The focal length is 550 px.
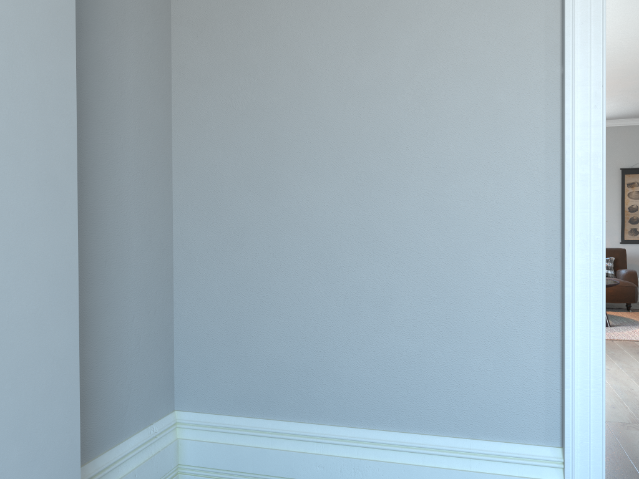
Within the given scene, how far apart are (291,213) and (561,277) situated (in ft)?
3.34

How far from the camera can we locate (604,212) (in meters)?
1.87

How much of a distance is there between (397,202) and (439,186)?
164mm

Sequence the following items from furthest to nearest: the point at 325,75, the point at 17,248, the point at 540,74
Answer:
the point at 325,75 > the point at 540,74 > the point at 17,248

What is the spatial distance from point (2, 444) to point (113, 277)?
850mm

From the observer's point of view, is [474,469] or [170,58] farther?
[170,58]

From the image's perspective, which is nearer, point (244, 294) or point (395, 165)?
point (395, 165)

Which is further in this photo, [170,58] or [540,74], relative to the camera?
[170,58]

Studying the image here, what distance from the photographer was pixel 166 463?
222cm

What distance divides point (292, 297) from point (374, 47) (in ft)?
3.33

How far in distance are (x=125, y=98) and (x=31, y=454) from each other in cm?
128

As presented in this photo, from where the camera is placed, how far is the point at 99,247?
189 centimetres

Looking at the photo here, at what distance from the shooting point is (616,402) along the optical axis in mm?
3542

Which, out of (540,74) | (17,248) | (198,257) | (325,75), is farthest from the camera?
(198,257)

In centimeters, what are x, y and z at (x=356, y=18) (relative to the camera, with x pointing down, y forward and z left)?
(-83, 212, -14)

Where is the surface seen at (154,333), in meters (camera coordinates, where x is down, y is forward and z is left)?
(0.39, 2.21, 0.66)

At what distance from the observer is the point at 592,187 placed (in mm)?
1884

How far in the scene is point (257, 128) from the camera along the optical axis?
2.24 meters

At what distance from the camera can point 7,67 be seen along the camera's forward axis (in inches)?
46.6

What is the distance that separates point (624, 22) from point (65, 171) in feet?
14.9

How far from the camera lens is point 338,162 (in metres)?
2.14

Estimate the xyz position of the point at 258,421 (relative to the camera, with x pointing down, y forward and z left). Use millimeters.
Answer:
(754, 2241, 249)

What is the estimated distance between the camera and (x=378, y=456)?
209cm
